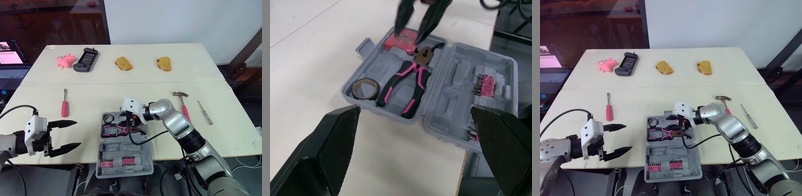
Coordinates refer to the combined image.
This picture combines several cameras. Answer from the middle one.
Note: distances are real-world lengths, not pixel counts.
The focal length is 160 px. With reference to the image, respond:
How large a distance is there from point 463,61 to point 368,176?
24.1 centimetres

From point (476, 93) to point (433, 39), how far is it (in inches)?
5.51

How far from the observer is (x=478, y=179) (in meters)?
0.305

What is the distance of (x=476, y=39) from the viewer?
0.352m

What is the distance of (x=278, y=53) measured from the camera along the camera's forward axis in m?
0.299

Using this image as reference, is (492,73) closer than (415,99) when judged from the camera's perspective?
No

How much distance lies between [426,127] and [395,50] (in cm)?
16.0

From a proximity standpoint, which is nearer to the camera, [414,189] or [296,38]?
[414,189]

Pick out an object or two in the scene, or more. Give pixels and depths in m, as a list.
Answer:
- red tape measure (400, 40): 0.305 m

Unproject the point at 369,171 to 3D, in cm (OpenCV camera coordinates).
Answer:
(-4.0, 8.9, 18.9)

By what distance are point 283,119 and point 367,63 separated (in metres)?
0.148

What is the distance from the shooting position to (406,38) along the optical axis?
1.011 feet

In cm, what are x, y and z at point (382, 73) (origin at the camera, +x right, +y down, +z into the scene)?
(-3.3, -4.0, 27.3)

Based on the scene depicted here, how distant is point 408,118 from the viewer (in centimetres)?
22.2

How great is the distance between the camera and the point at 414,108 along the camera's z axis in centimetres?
23.0

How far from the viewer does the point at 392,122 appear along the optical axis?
0.750ft

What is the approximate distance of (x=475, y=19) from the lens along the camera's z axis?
0.399 metres

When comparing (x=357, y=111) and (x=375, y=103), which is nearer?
(x=357, y=111)
